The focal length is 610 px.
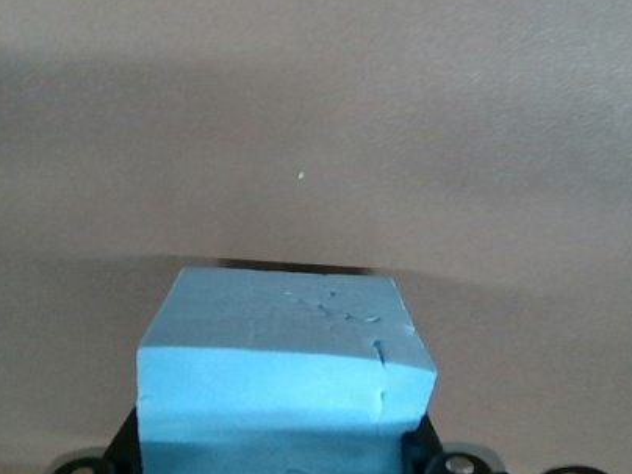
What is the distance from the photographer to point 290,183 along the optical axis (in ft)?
0.62

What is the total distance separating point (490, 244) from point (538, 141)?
3.6 centimetres

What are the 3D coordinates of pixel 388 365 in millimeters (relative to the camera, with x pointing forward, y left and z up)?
(125, -15, -26)

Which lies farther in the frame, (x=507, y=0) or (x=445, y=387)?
(x=445, y=387)

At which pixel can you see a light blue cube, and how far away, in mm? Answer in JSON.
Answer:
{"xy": [277, 415], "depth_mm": 124}

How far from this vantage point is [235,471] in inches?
4.93

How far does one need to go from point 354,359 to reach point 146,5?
121 mm

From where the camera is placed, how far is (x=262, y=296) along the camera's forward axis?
15.4cm

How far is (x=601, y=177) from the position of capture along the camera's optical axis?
0.19m

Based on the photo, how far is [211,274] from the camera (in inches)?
6.63

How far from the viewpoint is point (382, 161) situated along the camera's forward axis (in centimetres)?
18.6

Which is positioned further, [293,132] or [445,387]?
[445,387]

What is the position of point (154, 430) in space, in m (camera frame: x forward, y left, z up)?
(0.124, 0.032, -0.038)

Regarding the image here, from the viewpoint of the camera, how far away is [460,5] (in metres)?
0.17

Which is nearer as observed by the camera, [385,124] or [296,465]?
[296,465]

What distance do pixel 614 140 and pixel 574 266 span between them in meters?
0.04

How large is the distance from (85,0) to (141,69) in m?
0.03

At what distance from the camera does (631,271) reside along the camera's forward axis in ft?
0.64
